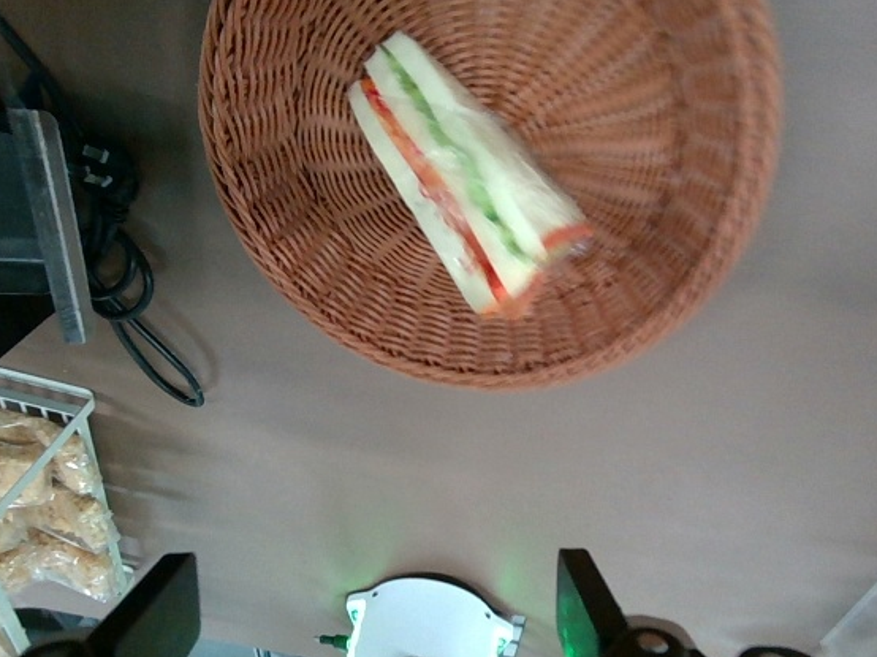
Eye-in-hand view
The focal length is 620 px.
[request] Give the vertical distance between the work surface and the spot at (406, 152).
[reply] ~82 mm
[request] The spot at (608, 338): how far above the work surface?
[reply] ~55 mm
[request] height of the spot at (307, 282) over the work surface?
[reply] ~46 mm
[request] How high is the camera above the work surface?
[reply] ~368 mm
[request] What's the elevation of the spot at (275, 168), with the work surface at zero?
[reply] ~29 mm
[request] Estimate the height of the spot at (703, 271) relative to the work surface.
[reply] ~59 mm
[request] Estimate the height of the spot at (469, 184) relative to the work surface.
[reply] ~104 mm
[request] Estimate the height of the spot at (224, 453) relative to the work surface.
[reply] ~0 mm
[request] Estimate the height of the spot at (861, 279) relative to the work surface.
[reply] ~0 mm
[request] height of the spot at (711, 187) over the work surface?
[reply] ~45 mm
